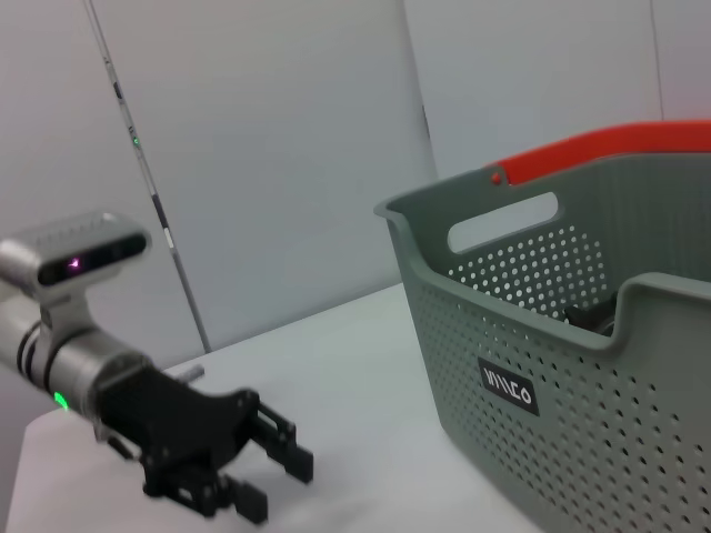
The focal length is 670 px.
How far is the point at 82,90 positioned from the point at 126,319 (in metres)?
0.280

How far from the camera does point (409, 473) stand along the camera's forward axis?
525 millimetres

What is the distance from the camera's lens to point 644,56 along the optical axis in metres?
0.577

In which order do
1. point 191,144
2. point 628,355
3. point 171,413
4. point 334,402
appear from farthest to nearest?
point 191,144, point 334,402, point 171,413, point 628,355

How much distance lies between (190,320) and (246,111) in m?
0.279

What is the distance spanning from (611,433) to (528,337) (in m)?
0.062

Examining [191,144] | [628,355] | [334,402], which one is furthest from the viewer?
[191,144]

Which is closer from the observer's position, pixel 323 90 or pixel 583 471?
pixel 583 471

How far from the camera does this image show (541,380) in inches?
14.13

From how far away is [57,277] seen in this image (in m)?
0.449

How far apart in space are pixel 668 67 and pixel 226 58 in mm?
501

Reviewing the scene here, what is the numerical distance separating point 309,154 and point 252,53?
0.466 ft

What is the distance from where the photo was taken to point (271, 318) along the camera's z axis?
0.921 meters

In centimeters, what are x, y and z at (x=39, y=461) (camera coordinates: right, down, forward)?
(-33.5, 20.1, 70.5)

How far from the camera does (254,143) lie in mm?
857

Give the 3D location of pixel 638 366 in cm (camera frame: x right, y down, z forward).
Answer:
(11.6, 4.2, 28.6)

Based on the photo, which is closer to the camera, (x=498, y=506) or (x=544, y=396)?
(x=544, y=396)

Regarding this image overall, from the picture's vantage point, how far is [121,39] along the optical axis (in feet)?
2.554

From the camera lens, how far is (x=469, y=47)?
0.787 metres

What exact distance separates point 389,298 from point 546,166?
37.5cm

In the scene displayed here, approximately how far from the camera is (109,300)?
2.762 ft

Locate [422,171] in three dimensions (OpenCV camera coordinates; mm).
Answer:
(85, -137, 949)
